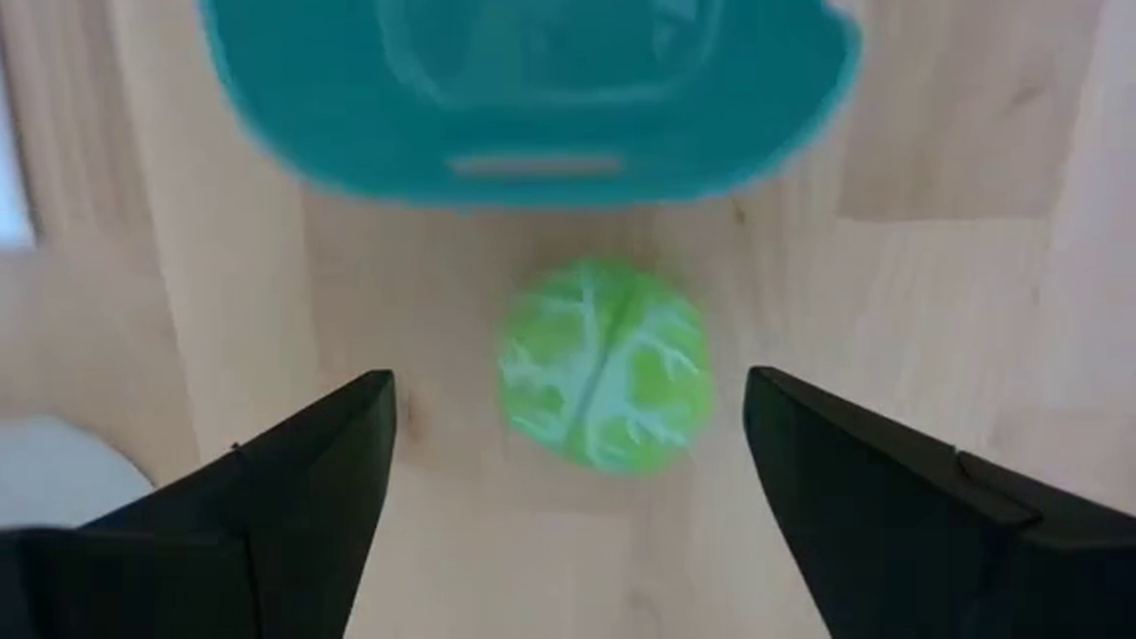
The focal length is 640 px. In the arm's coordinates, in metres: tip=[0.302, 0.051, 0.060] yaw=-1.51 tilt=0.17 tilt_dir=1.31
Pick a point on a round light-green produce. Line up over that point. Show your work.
Round light-green produce: at (607, 389)
Spot straight below the gripper: (577, 332)
Offset right in the picture ~ 0.006 m
Offset up in the picture ~ -0.011 m
Picture right, in the arm's axes = (cos(yaw), sin(yaw)) = (cos(-1.51), sin(-1.51)) = (0.061, -0.998)
Picture up, in the arm's axes = (-sin(yaw), cos(yaw)) = (0.998, 0.061)
Move = offset right * picture right + offset up * picture up = 0.006 * (0.061, -0.998) + (-0.011) * (0.998, 0.061) = (-0.011, -0.007) m
Goal = tip + move = (0.302, 0.051) + (-0.011, -0.007) = (0.291, 0.044) m
Length of the move = sqrt((-0.011)**2 + (-0.007)**2) = 0.013 m
Already lined up (within 0.02 m)? 0.013 < 0.02, so yes
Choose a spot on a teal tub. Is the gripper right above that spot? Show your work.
Teal tub: at (470, 64)
Spot straight below the gripper: (577, 332)
Offset right in the picture ~ -0.030 m
Offset up in the picture ~ 0.055 m
Picture right, in the arm's axes = (cos(yaw), sin(yaw)) = (cos(-1.51), sin(-1.51)) = (0.061, -0.998)
Picture up, in the arm's axes = (-sin(yaw), cos(yaw)) = (0.998, 0.061)
Move = offset right * picture right + offset up * picture up = -0.030 * (0.061, -0.998) + 0.055 * (0.998, 0.061) = (0.053, 0.033) m
Goal = tip + move = (0.302, 0.051) + (0.053, 0.033) = (0.355, 0.084) m
Length of the move = sqrt(0.053**2 + 0.033**2) = 0.062 m
Lined up (within 0.02 m)? 0.062 >= 0.02, so no
